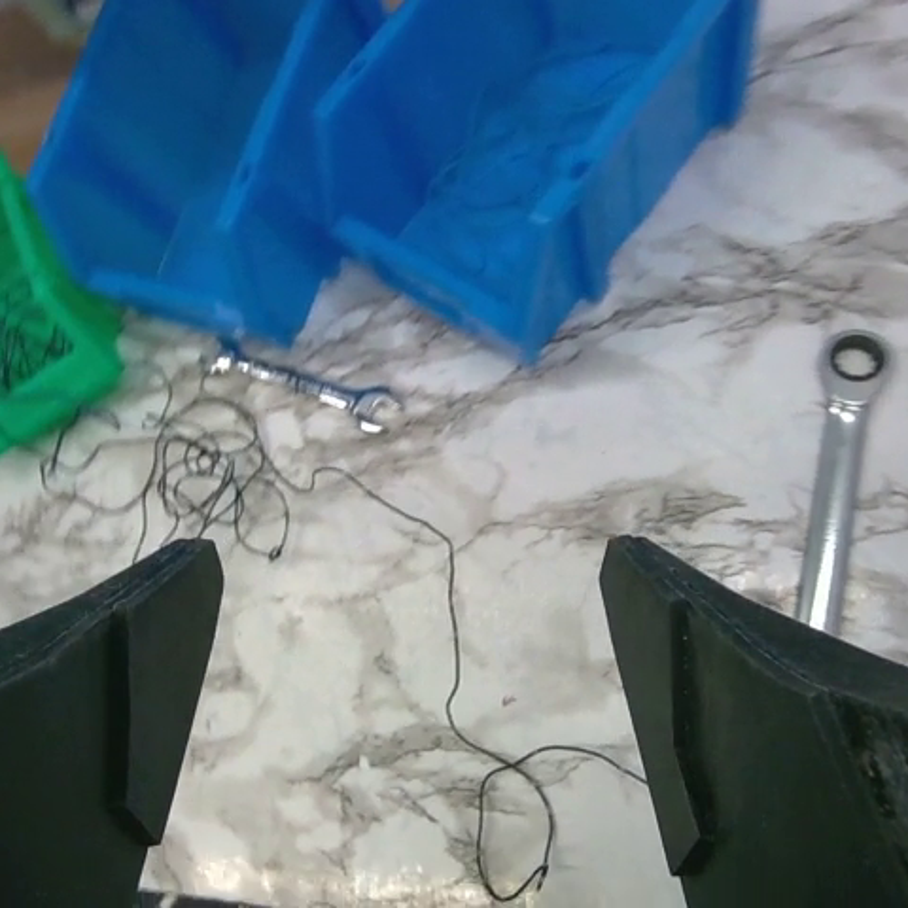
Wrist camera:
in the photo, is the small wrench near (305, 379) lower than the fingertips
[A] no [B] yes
A
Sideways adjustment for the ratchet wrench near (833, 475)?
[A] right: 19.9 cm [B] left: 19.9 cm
A
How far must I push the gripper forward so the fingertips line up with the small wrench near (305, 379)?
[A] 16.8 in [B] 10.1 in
B
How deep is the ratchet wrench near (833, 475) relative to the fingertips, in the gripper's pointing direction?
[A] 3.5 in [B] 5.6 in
B
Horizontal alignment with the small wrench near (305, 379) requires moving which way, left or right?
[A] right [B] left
B
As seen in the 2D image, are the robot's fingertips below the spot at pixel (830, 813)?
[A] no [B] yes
A
